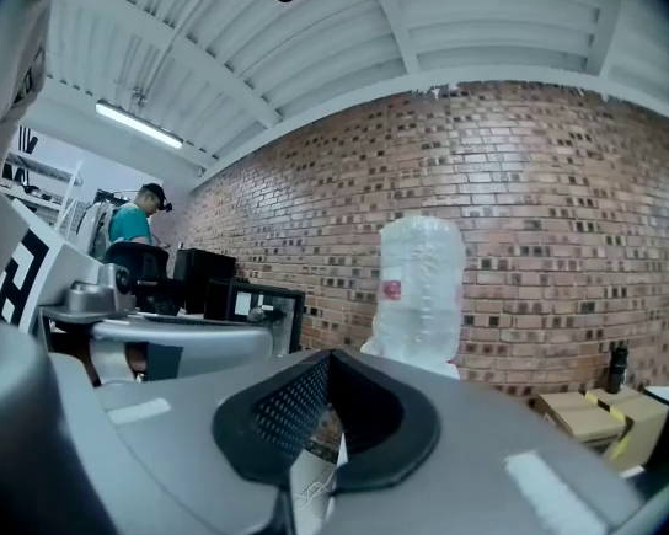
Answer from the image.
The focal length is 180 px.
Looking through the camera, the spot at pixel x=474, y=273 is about sixty-eight centimetres away.
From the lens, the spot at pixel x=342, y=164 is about one hundred nine centimetres away.
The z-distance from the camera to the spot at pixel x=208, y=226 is one hundred ninety-three centimetres.
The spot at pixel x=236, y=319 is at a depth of eighty centimetres.
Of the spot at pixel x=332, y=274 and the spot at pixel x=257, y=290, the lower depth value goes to the spot at pixel x=257, y=290.
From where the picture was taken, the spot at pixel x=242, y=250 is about one hundred forty-seven centimetres away.
